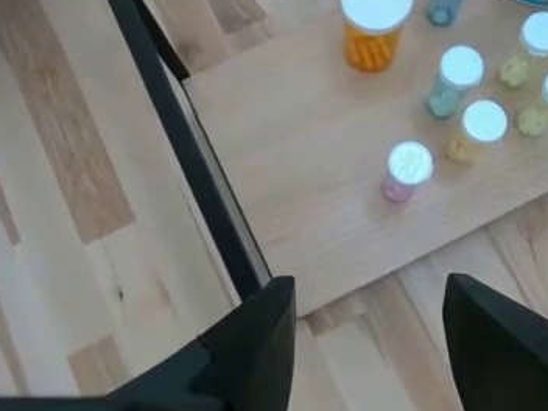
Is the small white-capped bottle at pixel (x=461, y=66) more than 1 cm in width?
yep

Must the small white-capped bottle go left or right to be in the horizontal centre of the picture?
left

